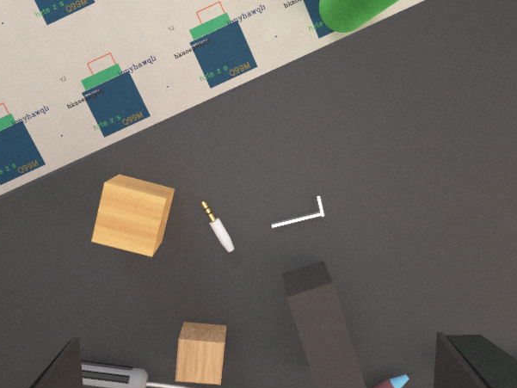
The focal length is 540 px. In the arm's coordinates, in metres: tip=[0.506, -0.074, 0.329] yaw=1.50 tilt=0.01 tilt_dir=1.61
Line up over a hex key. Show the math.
Hex key: at (304, 217)
Spot straight below the gripper: (254, 185)
Gap right in the image ≈ 0.030 m
Gap up in the image ≈ -0.020 m
Image right, in the arm's axes = (cos(yaw), sin(yaw)) = (cos(1.50), sin(1.50)) = (0.071, 0.997)
Image up, in the arm's axes = (-sin(yaw), cos(yaw)) = (-0.997, 0.071)
Move = gap right * image right + gap up * image up = 0.030 * (0.071, 0.997) + (-0.020) * (-0.997, 0.071) = (0.022, 0.028) m
Goal = tip + move = (0.506, -0.074) + (0.022, 0.028) = (0.528, -0.046) m
Length of the move = sqrt(0.022^2 + 0.028^2) = 0.036 m
Lined up to begin with (within 0.02 m)? 0.036 >= 0.02, so no
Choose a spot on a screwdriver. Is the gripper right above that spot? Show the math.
Screwdriver: at (130, 381)
Spot straight below the gripper: (254, 185)
Gap right in the image ≈ -0.079 m
Gap up in the image ≈ -0.122 m
Image right, in the arm's axes = (cos(yaw), sin(yaw)) = (cos(1.50), sin(1.50)) = (0.071, 0.997)
Image up, in the arm's axes = (-sin(yaw), cos(yaw)) = (-0.997, 0.071)
Move = gap right * image right + gap up * image up = -0.079 * (0.071, 0.997) + (-0.122) * (-0.997, 0.071) = (0.116, -0.087) m
Goal = tip + move = (0.506, -0.074) + (0.116, -0.087) = (0.622, -0.161) m
Length of the move = sqrt(0.116^2 + (-0.087)^2) = 0.145 m
Lined up (within 0.02 m)? 0.145 >= 0.02, so no
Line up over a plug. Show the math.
Plug: at (218, 228)
Spot straight below the gripper: (254, 185)
Gap right in the image ≈ -0.022 m
Gap up in the image ≈ -0.026 m
Image right, in the arm's axes = (cos(yaw), sin(yaw)) = (cos(1.50), sin(1.50)) = (0.071, 0.997)
Image up, in the arm's axes = (-sin(yaw), cos(yaw)) = (-0.997, 0.071)
Move = gap right * image right + gap up * image up = -0.022 * (0.071, 0.997) + (-0.026) * (-0.997, 0.071) = (0.024, -0.024) m
Goal = tip + move = (0.506, -0.074) + (0.024, -0.024) = (0.530, -0.098) m
Length of the move = sqrt(0.024^2 + (-0.024)^2) = 0.034 m
Lined up to begin with (within 0.02 m)? 0.034 >= 0.02, so no
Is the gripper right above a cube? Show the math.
Cube: at (132, 214)
Spot straight below the gripper: (254, 185)
Gap right in the image ≈ -0.067 m
Gap up in the image ≈ -0.011 m
Image right, in the arm's axes = (cos(yaw), sin(yaw)) = (cos(1.50), sin(1.50)) = (0.071, 0.997)
Image up, in the arm's axes = (-sin(yaw), cos(yaw)) = (-0.997, 0.071)
Move = gap right * image right + gap up * image up = -0.067 * (0.071, 0.997) + (-0.011) * (-0.997, 0.071) = (0.006, -0.068) m
Goal = tip + move = (0.506, -0.074) + (0.006, -0.068) = (0.512, -0.142) m
Length of the move = sqrt(0.006^2 + (-0.068)^2) = 0.068 m
Lined up (within 0.02 m)? 0.068 >= 0.02, so no
